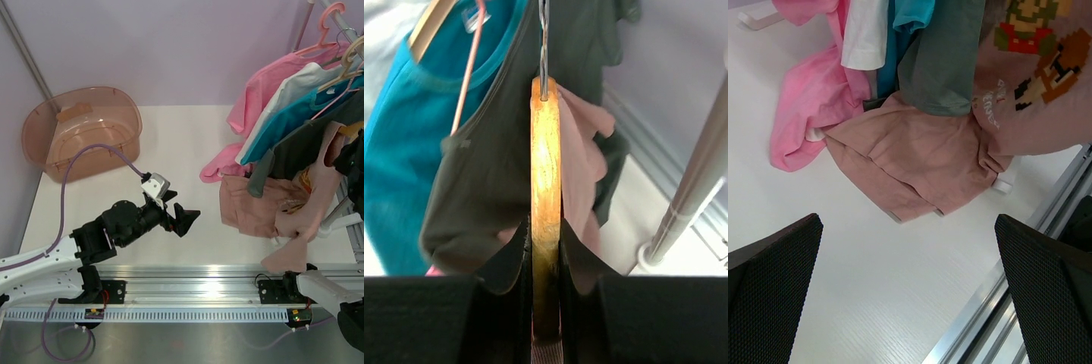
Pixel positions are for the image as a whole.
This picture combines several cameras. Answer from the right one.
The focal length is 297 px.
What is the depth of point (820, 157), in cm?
45.5
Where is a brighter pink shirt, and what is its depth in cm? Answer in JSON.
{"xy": [813, 98], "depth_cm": 42.9}
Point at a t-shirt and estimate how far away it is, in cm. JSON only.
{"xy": [923, 159], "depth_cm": 49.9}
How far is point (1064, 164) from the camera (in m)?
0.57
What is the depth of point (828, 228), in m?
0.40
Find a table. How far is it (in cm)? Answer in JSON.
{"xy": [729, 174], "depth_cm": 40.7}
